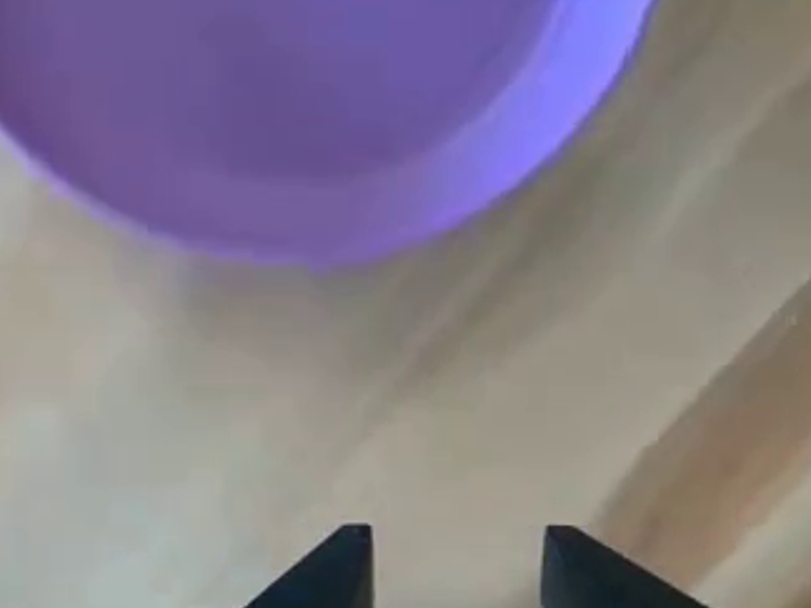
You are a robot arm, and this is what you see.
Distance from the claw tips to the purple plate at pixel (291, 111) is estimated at 163mm.
